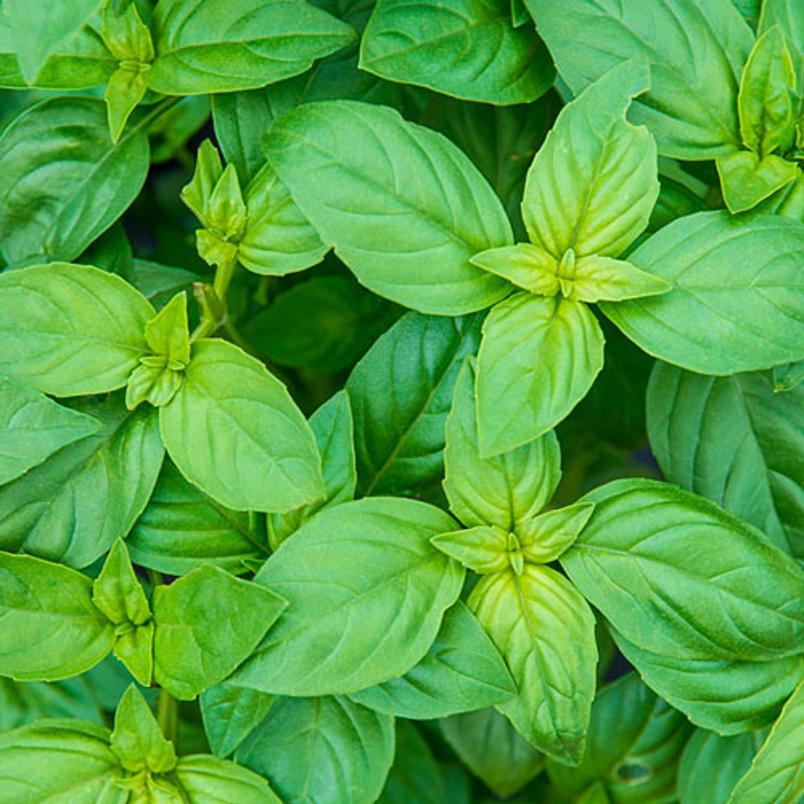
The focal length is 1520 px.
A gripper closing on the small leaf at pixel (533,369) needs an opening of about 25 mm.
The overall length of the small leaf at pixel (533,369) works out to 39 mm.
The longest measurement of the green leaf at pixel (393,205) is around 63 mm.
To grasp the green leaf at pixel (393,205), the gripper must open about 35 mm.
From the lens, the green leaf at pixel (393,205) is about 337 mm away.
